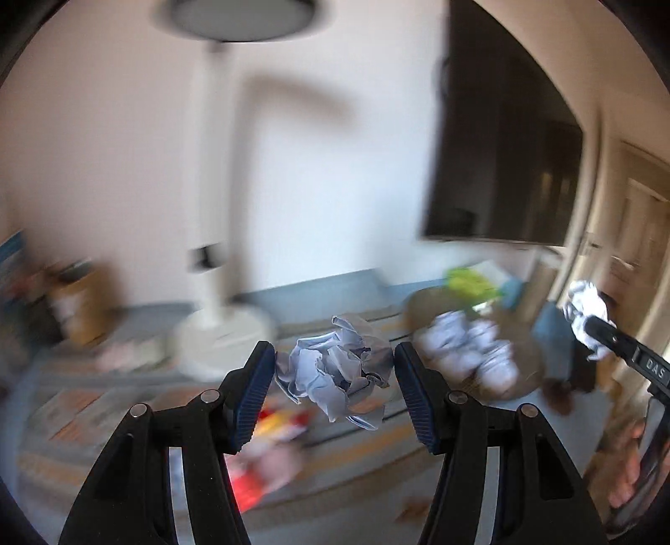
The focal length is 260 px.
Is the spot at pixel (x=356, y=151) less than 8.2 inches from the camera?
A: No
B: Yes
A: No

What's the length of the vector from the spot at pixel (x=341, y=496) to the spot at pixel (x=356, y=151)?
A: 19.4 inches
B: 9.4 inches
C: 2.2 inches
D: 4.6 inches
A: 19.4 inches

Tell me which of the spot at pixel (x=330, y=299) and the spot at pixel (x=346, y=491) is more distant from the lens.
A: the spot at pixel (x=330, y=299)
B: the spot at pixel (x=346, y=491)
A: the spot at pixel (x=330, y=299)

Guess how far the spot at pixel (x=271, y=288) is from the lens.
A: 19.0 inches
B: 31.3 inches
A: 19.0 inches

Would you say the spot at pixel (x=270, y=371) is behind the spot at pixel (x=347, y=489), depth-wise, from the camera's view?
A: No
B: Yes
A: No

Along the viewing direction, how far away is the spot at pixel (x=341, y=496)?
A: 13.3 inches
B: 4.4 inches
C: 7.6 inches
C: 7.6 inches

